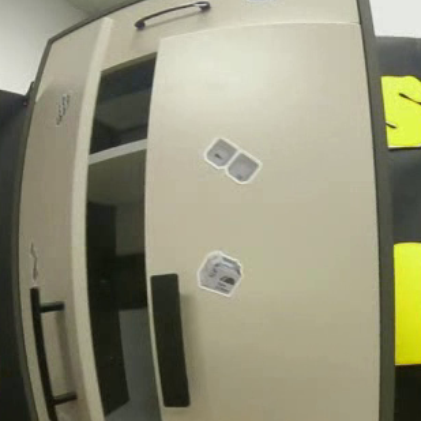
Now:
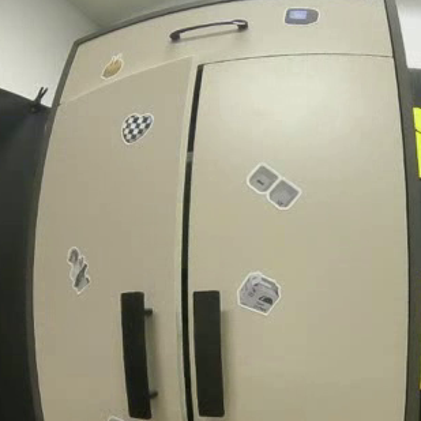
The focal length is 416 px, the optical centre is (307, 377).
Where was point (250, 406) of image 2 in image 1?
[219, 393]
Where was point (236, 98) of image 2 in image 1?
[193, 74]
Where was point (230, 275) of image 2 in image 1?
[190, 256]
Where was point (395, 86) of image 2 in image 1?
[362, 54]
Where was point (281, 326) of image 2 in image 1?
[245, 307]
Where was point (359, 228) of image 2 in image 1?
[323, 202]
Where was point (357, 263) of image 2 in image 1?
[322, 239]
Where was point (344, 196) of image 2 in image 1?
[306, 170]
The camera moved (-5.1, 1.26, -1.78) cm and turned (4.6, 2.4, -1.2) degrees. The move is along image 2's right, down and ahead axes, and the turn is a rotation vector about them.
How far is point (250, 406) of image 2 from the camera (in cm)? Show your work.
Match in image 1: (219, 393)
Lens distortion: too large to triangulate
Depth by eye ≈ 43.3 cm
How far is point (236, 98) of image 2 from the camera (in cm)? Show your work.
Match in image 1: (193, 74)
Lens distortion: too large to triangulate
Depth by eye ≈ 36.8 cm
